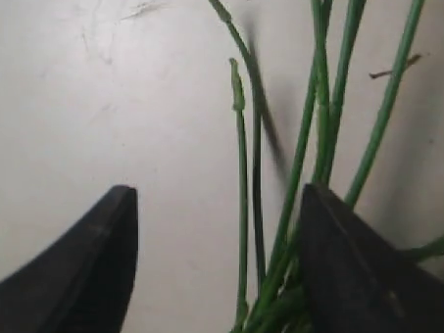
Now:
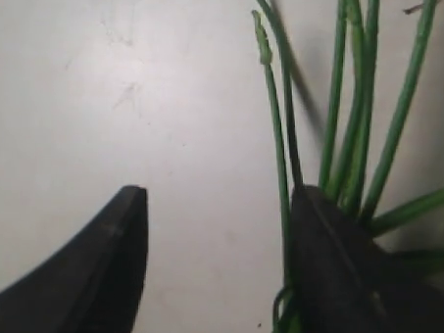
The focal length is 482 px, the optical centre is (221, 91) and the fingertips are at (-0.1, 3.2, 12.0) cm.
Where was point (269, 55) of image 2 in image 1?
[242, 102]
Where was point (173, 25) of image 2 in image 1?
[153, 51]
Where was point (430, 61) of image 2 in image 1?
[392, 128]
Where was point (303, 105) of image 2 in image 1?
[270, 149]
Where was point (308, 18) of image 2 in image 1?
[282, 67]
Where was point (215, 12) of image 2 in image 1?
[194, 45]
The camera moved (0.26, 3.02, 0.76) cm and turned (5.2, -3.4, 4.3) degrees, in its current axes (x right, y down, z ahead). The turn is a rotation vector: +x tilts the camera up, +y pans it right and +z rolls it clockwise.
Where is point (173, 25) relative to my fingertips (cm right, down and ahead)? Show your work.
In image 1: (153, 51)
Lens distortion: small
With the camera's turn undone = (153, 51) rotated by (-5.2, 3.4, -4.3) degrees = (181, 99)
Disparity in y = 99 - 25 = 74 px
Pixels from centre = 99 - 91 = 8 px
Depth = (focal length * move down - pixels from centre * move ahead) / disparity = (482 * 3.02 - 8 * 0.76) / 74 = (1455.64 - 6.08) / 74 = 1449.56 / 74 = 19.6 cm
Right of the camera = (x - centre x) * depth / focal length = (173 - 221) * 19.6 / 482 = -2.0 cm
Down from the camera = (y - centre y) * depth / focal length = (25 - 91) * 19.6 / 482 = -2.7 cm
From the fingertips = (right, down, depth) - fingertips = (-2.0, -2.7, 19.6) - (-0.1, 3.2, 12.0) = (-1.9, -5.9, 7.6) cm
Between the fingers? no
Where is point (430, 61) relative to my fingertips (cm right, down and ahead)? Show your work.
In image 1: (392, 128)
Lens distortion: small
With the camera's turn undone = (392, 128) rotated by (-5.2, 3.4, -4.3) degrees = (431, 159)
Disparity in y = 159 - 61 = 98 px
Pixels from centre = 159 - 91 = 68 px
Depth = (focal length * move down - pixels from centre * move ahead) / disparity = (482 * 3.02 - 68 * 0.76) / 98 = (1455.64 - 51.68) / 98 = 1403.96 / 98 = 14.3 cm
Right of the camera = (x - centre x) * depth / focal length = (430 - 221) * 14.3 / 482 = 6.2 cm
Down from the camera = (y - centre y) * depth / focal length = (61 - 91) * 14.3 / 482 = -0.9 cm
From the fingertips = (right, down, depth) - fingertips = (6.2, -0.9, 14.3) - (-0.1, 3.2, 12.0) = (6.3, -4.1, 2.3) cm
Between the fingers? no
